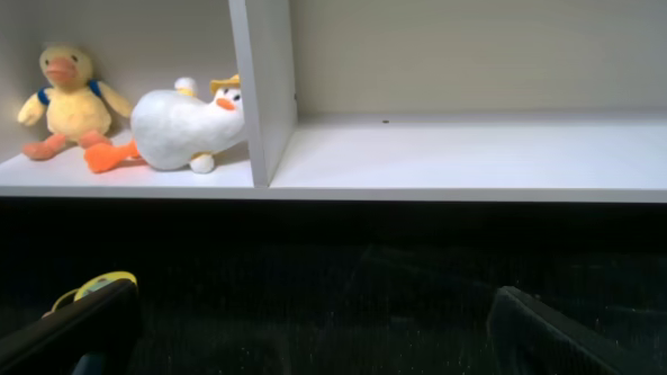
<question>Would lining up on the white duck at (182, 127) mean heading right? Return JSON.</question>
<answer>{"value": false}</answer>
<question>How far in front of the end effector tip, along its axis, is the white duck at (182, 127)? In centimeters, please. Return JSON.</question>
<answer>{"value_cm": 23.8}</answer>
